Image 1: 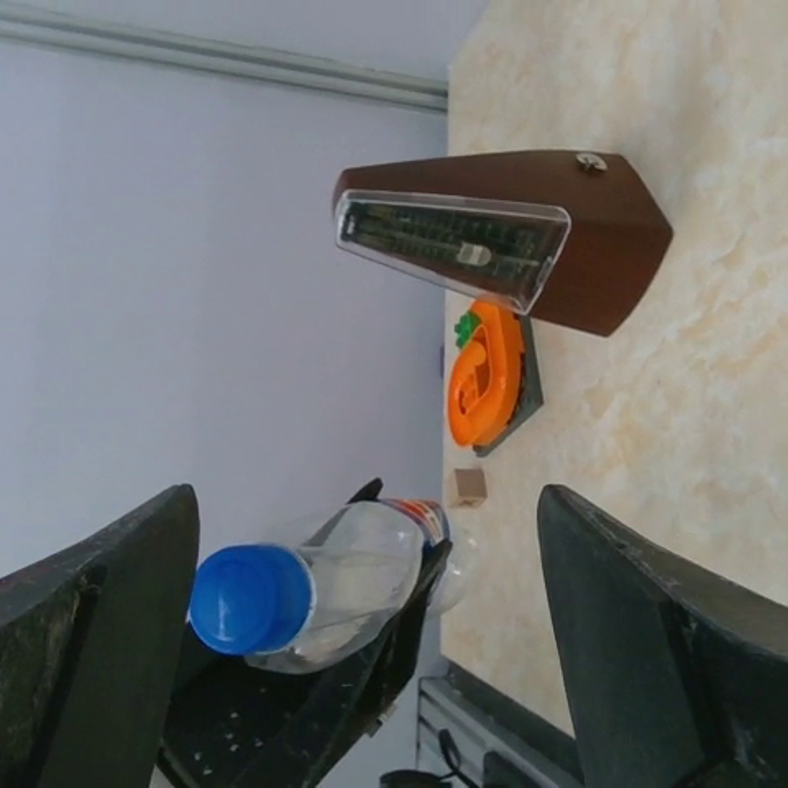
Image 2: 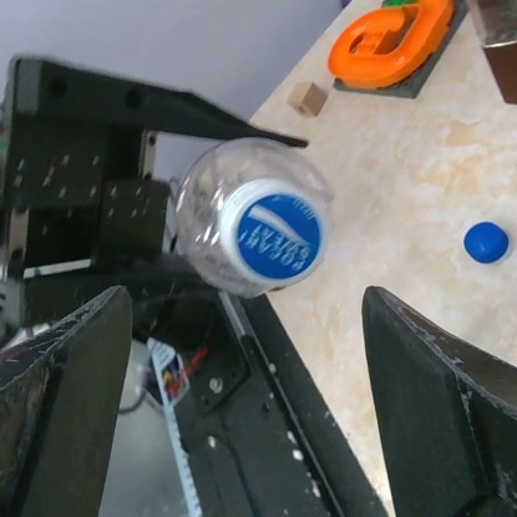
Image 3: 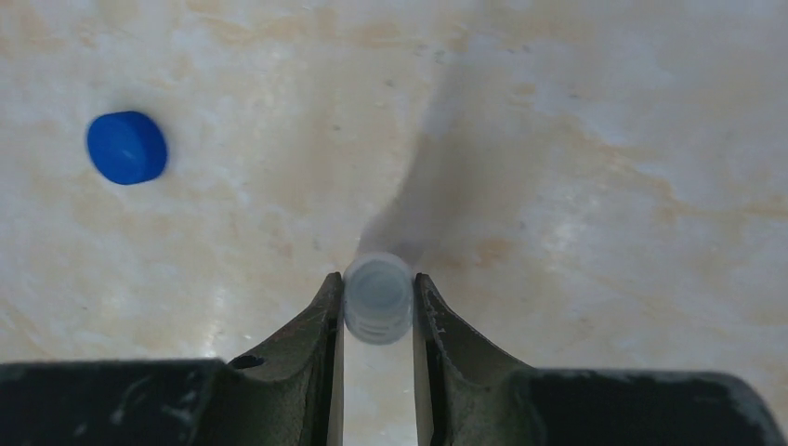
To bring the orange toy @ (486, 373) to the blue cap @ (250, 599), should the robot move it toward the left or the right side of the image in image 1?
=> Left.
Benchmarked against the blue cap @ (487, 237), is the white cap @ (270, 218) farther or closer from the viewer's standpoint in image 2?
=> Closer.
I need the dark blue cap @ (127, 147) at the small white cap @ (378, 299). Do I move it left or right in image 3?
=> Right.
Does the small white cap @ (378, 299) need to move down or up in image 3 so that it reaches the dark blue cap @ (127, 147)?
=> Up.
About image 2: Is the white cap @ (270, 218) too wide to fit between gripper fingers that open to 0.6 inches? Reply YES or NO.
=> YES.
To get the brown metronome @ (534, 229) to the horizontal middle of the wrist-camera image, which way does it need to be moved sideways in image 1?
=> Left.
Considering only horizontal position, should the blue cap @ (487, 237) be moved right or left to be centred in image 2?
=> Left.
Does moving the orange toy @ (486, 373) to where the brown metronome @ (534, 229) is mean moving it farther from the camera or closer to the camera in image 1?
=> Closer.
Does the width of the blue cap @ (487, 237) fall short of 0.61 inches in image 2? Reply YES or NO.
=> NO.
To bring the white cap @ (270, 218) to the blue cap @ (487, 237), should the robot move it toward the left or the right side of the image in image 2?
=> Right.
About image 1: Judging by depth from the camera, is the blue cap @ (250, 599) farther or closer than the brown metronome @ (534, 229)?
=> Closer.
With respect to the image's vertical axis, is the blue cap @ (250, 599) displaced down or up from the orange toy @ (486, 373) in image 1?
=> Down.
